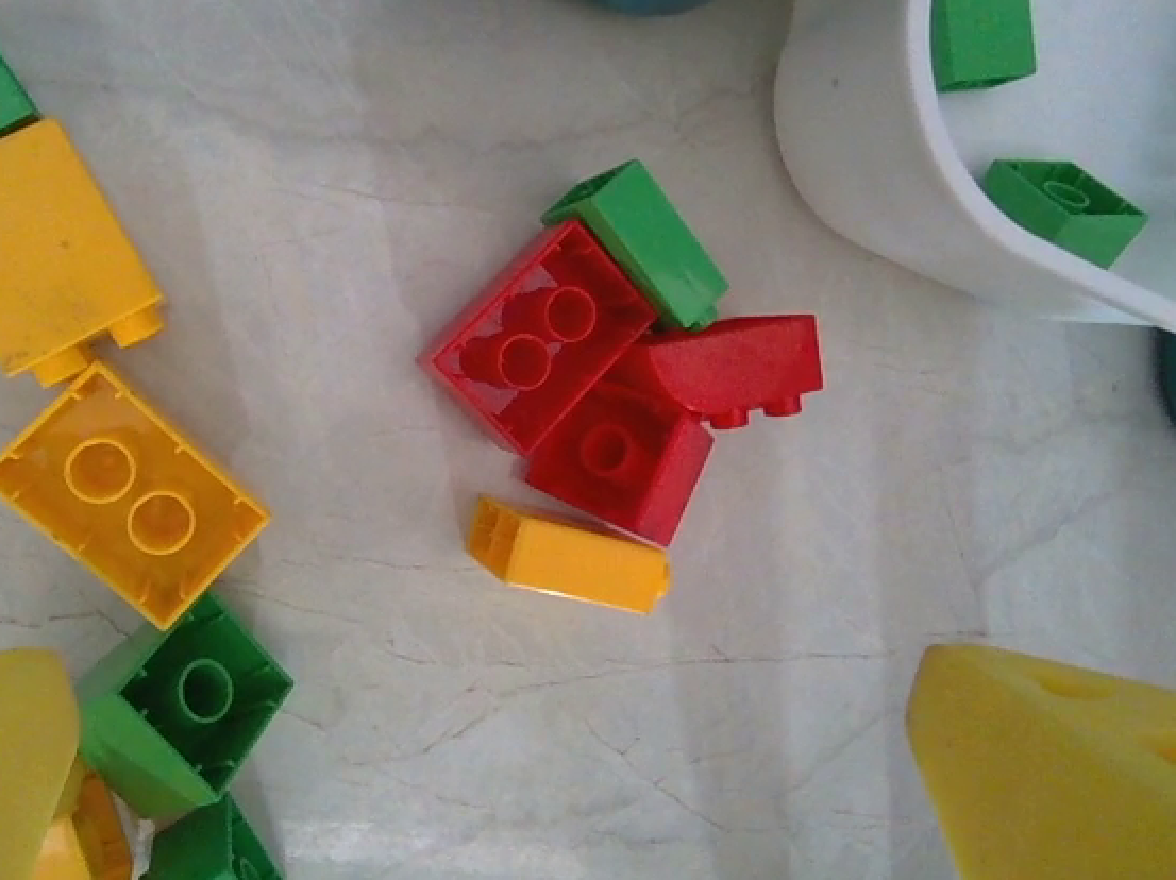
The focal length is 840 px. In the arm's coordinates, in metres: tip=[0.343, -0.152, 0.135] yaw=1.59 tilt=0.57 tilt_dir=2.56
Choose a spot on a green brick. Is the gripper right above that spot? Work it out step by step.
Green brick: at (626, 209)
Spot straight below the gripper: (323, 525)
Error right in the picture ~ 0.062 m
Error up in the picture ~ 0.073 m
Picture right, in the arm's axes = (cos(yaw), sin(yaw)) = (cos(1.59), sin(1.59)) = (-0.019, 1.000)
Picture up, in the arm's axes = (-sin(yaw), cos(yaw)) = (-1.000, -0.019)
Move = error right * picture right + error up * picture up = 0.062 * (-0.019, 1.000) + 0.073 * (-1.000, -0.019) = (-0.074, 0.061) m
Goal = tip + move = (0.343, -0.152) + (-0.074, 0.061) = (0.269, -0.091) m
Length of the move = sqrt((-0.074)**2 + 0.061**2) = 0.096 m
Lined up (within 0.02 m)? 0.096 >= 0.02, so no
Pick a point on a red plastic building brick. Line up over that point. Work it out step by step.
Red plastic building brick: at (560, 315)
Spot straight below the gripper: (323, 525)
Error right in the picture ~ 0.053 m
Error up in the picture ~ 0.050 m
Picture right, in the arm's axes = (cos(yaw), sin(yaw)) = (cos(1.59), sin(1.59)) = (-0.019, 1.000)
Picture up, in the arm's axes = (-sin(yaw), cos(yaw)) = (-1.000, -0.019)
Move = error right * picture right + error up * picture up = 0.053 * (-0.019, 1.000) + 0.050 * (-1.000, -0.019) = (-0.051, 0.052) m
Goal = tip + move = (0.343, -0.152) + (-0.051, 0.052) = (0.292, -0.100) m
Length of the move = sqrt((-0.051)**2 + 0.052**2) = 0.073 m
Already lined up (within 0.02 m)? 0.073 >= 0.02, so no
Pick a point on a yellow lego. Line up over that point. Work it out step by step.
Yellow lego: at (11, 220)
Spot straight below the gripper: (323, 525)
Error right in the picture ~ -0.062 m
Error up in the picture ~ 0.064 m
Picture right, in the arm's axes = (cos(yaw), sin(yaw)) = (cos(1.59), sin(1.59)) = (-0.019, 1.000)
Picture up, in the arm's axes = (-sin(yaw), cos(yaw)) = (-1.000, -0.019)
Move = error right * picture right + error up * picture up = -0.062 * (-0.019, 1.000) + 0.064 * (-1.000, -0.019) = (-0.063, -0.063) m
Goal = tip + move = (0.343, -0.152) + (-0.063, -0.063) = (0.280, -0.215) m
Length of the move = sqrt((-0.063)**2 + (-0.063)**2) = 0.089 m
Already lined up (within 0.02 m)? 0.089 >= 0.02, so no
